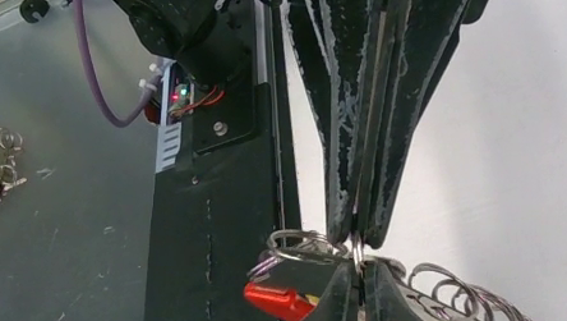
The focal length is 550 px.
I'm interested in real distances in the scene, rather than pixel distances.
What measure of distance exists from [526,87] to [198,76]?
12.56 inches

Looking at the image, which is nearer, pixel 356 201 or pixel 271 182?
pixel 356 201

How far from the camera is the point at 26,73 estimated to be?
2.596ft

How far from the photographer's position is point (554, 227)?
1.179 ft

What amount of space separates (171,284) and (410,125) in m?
0.41

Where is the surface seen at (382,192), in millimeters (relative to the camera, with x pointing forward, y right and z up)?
(131, 24, -8)

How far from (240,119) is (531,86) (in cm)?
27.1

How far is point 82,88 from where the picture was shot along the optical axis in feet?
2.34

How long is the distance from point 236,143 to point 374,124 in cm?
42.1

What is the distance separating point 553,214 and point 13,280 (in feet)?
1.71

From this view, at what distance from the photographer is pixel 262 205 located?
1.614ft

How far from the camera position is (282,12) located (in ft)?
2.01

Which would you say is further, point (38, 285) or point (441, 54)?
point (38, 285)

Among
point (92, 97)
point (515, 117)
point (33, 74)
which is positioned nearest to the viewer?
point (515, 117)

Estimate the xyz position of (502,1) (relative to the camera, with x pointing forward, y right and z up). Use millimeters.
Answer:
(484, 197, 143)

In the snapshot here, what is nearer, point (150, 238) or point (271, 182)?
point (271, 182)

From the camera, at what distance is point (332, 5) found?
0.399 feet

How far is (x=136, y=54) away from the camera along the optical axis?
69.7cm

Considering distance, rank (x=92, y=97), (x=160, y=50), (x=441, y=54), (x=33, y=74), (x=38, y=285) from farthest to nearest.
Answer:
(x=33, y=74) > (x=92, y=97) > (x=38, y=285) > (x=160, y=50) > (x=441, y=54)

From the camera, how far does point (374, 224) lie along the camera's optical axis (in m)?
0.13

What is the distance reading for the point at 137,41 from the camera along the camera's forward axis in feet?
2.33

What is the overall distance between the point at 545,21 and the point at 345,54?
15.75 inches

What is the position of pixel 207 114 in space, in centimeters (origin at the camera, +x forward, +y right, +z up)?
(57.5, -7.3, 4.5)
